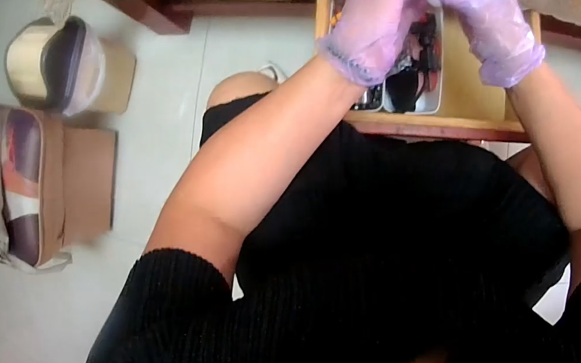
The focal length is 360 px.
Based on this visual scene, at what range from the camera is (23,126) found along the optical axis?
600mm

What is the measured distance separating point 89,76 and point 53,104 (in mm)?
115

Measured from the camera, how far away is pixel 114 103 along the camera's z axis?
91.3cm

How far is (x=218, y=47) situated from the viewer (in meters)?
0.881

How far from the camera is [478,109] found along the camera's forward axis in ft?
1.931

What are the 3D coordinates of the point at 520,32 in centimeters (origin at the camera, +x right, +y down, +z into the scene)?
(20.4, -12.8, 25.1)

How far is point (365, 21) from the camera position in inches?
10.39

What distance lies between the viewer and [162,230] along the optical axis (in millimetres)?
317

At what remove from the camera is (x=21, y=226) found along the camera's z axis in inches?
24.62

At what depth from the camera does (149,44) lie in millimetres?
898

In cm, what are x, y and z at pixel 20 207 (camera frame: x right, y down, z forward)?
(-58.9, 8.2, 61.7)

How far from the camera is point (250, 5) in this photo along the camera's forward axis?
0.865m

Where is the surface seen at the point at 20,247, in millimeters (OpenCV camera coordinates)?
(-612, 172, 634)

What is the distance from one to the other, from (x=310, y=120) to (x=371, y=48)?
0.081 m
